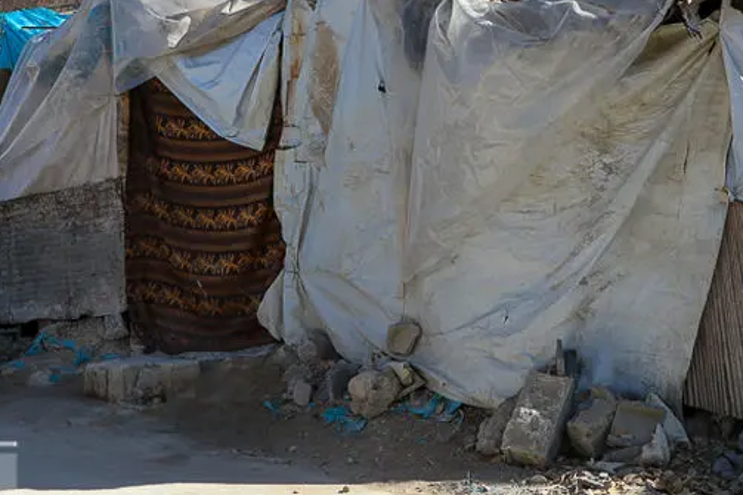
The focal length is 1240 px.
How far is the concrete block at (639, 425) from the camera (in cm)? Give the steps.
Opposite edges: (613, 417), (665, 416)
Physical size ≈ 19.3 cm
Size in the image = sqrt((665 - 613)^2 + (417 - 416)^2) = 52 px
Distance = focal length * physical size / size in the image = 1240 * 19.3 / 52 = 460.2 cm
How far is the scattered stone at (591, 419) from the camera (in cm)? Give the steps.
Opposite edges: (600, 388), (578, 457)
Physical size ≈ 27.1 cm
Size in the image = sqrt((600 - 578)^2 + (457 - 388)^2) = 72 px
Distance = focal length * physical size / size in the image = 1240 * 27.1 / 72 = 466.7 cm
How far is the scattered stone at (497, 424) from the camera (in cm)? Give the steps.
Opposite edges: (506, 399), (488, 457)
Physical size ≈ 23.9 cm
Size in the image = sqrt((506 - 488)^2 + (457 - 399)^2) = 61 px
Distance = focal length * physical size / size in the image = 1240 * 23.9 / 61 = 485.8 cm
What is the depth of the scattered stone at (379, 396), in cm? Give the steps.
Opposite edges: (346, 392), (404, 392)
Physical size ≈ 25.4 cm
Size in the image = 404 - 346 = 58 px
Distance = focal length * physical size / size in the image = 1240 * 25.4 / 58 = 543.0 cm
